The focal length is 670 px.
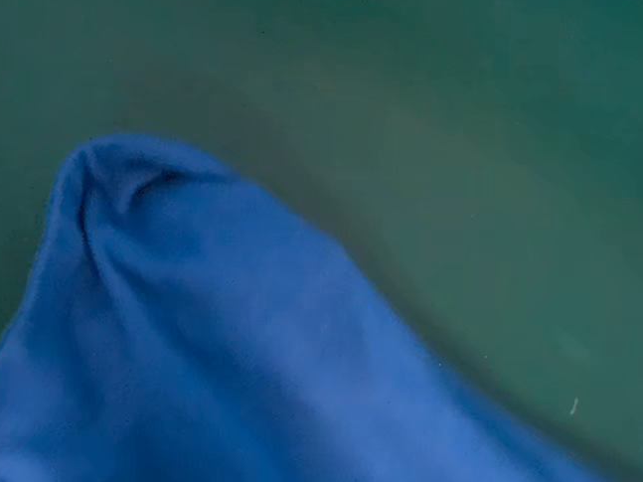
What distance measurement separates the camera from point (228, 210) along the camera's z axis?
6.94 inches

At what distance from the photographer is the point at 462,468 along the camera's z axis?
0.640 feet

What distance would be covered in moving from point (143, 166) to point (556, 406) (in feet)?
0.473

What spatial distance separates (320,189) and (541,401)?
0.091 metres

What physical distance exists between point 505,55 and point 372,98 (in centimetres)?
5.2

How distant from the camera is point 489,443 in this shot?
0.198 m

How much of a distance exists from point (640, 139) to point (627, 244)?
1.38 inches

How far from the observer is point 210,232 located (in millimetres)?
174

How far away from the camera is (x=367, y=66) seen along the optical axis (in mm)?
212

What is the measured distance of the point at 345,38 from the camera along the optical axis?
0.688 ft

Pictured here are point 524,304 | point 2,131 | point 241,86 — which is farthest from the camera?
point 524,304

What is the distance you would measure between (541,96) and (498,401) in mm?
93

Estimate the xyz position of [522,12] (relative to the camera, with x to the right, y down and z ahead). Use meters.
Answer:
(0.068, -0.074, 0.232)

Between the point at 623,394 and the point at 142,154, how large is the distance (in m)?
0.167

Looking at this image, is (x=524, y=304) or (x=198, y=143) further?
(x=524, y=304)

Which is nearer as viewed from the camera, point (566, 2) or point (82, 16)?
point (82, 16)

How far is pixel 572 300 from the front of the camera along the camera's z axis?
23.0cm

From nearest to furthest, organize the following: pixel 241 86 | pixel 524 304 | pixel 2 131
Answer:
pixel 2 131 < pixel 241 86 < pixel 524 304

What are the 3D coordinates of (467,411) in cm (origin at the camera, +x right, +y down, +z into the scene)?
(3.8, 4.2, 19.7)

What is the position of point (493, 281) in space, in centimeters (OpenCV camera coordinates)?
(5.2, 1.0, 22.1)

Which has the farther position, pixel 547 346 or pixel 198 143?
pixel 547 346

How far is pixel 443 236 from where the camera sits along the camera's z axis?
216mm

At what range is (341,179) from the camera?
206 millimetres
